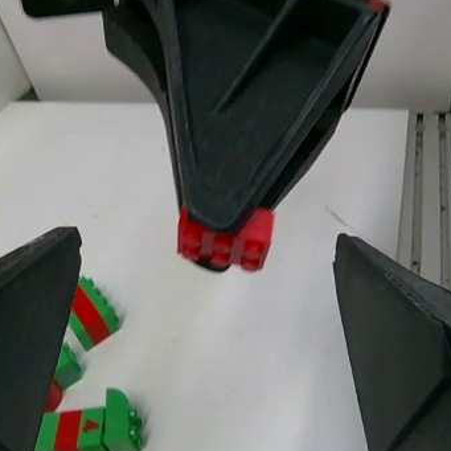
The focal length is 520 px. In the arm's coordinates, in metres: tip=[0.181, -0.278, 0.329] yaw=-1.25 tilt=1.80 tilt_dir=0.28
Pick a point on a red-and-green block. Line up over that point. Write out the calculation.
Red-and-green block: at (94, 322)
Going straight down, the gripper lands at: (203, 246)
Error right in the picture ≈ -0.171 m
Error up in the picture ≈ 0.209 m (measured parallel to the ground, though from here the point appears below the landing spot)
Picture right, in the arm's axes = (cos(yaw), sin(yaw)) = (cos(-1.25), sin(-1.25)) = (0.315, -0.949)
Picture up, in the arm's axes = (-sin(yaw), cos(yaw)) = (0.949, 0.315)
Move = error right × picture right + error up × picture up = -0.171 × (0.315, -0.949) + 0.209 × (0.949, 0.315) = (0.144, 0.228) m
New position = tip + move = (0.181, -0.278) + (0.144, 0.228) = (0.325, -0.050) m
Length of the move = √(0.144² + 0.228²) = 0.270 m
Lined up already (within 0.02 m)? 0.270 ≥ 0.02, so no
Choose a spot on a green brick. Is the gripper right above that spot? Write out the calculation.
Green brick: at (123, 425)
Going straight down, the gripper lands at: (203, 246)
Error right in the picture ≈ -0.125 m
Error up in the picture ≈ 0.105 m (measured parallel to the ground, though from here the point appears below the landing spot)
Picture right, in the arm's axes = (cos(yaw), sin(yaw)) = (cos(-1.25), sin(-1.25)) = (0.315, -0.949)
Picture up, in the arm's axes = (-sin(yaw), cos(yaw)) = (0.949, 0.315)
Move = error right × picture right + error up × picture up = -0.125 × (0.315, -0.949) + 0.105 × (0.949, 0.315) = (0.060, 0.152) m
New position = tip + move = (0.181, -0.278) + (0.060, 0.152) = (0.241, -0.126) m
Length of the move = √(0.060² + 0.152²) = 0.163 m
Lined up (within 0.02 m)? 0.163 ≥ 0.02, so no
